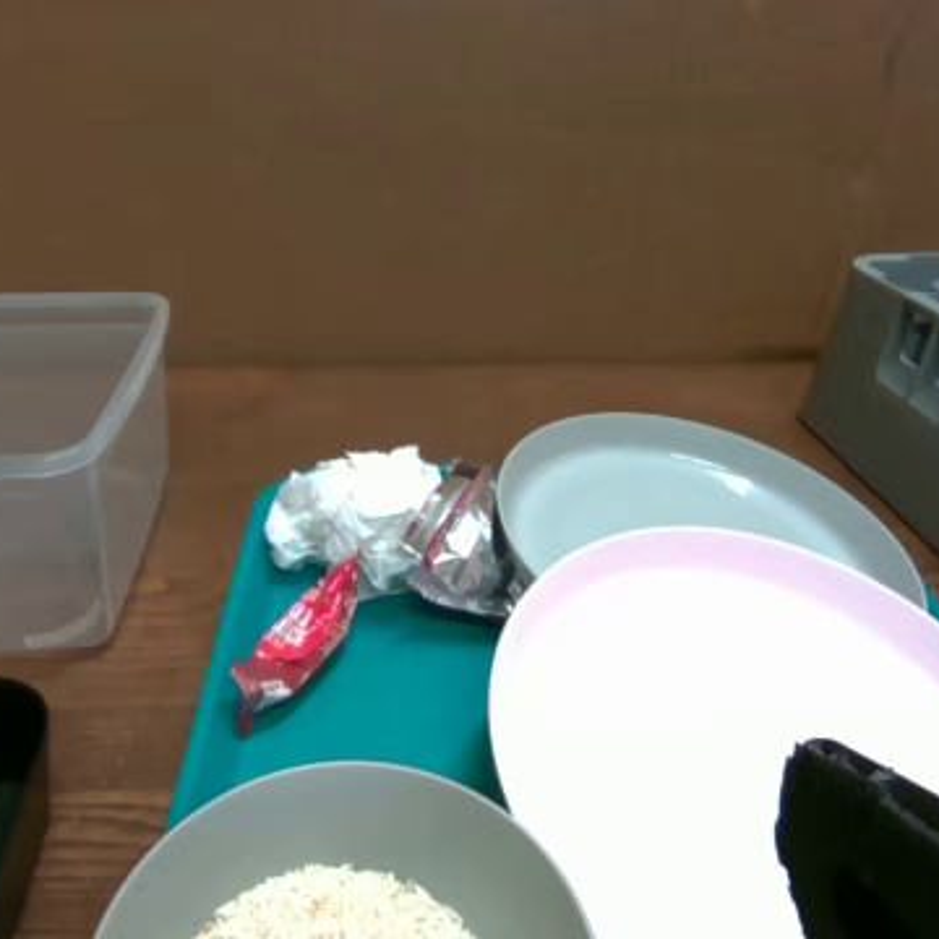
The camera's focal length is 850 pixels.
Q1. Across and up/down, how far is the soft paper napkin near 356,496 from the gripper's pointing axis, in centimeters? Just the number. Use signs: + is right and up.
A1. -1.1, -10.3

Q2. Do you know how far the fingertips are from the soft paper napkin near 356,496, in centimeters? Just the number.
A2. 28.3

